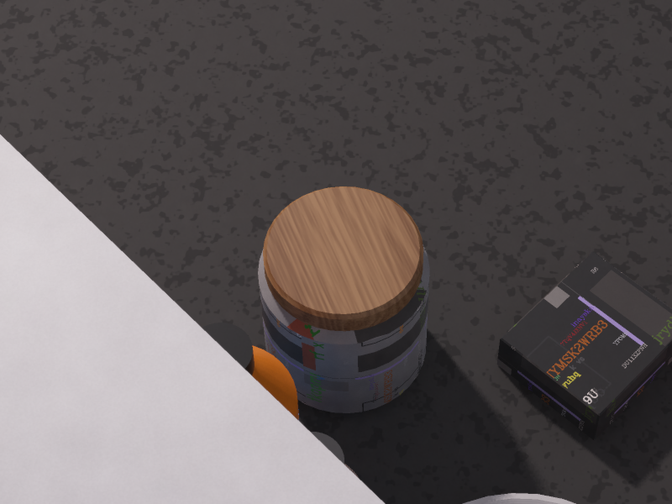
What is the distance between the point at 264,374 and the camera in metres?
0.766

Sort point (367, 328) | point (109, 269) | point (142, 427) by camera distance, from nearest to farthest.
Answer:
point (142, 427) → point (109, 269) → point (367, 328)

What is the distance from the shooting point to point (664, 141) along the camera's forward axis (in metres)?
1.003

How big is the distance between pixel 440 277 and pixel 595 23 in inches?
8.64

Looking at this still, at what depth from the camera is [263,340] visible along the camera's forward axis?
93.0 centimetres

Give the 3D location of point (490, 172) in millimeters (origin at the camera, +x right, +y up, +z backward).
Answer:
(93, 47, -992)

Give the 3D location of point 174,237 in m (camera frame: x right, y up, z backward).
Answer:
(-0.095, 0.009, -0.971)

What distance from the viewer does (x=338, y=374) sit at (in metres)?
0.862

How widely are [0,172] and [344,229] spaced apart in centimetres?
28.6

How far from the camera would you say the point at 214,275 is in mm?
955

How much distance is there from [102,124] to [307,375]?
0.242 m

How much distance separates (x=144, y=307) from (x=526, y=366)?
1.225ft

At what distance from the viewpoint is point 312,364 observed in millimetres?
859

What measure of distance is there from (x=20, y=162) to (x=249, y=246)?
1.230ft

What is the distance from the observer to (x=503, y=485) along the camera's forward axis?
87.7 centimetres

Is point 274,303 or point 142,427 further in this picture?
point 274,303

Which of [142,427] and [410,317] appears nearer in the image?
[142,427]

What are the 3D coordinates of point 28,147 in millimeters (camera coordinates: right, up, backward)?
(-188, 64, -1010)

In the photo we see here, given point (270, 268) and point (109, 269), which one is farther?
point (270, 268)

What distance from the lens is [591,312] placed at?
902 millimetres

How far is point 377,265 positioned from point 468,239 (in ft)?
0.457

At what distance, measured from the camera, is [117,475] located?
1.727 ft

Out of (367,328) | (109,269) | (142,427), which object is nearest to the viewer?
(142,427)
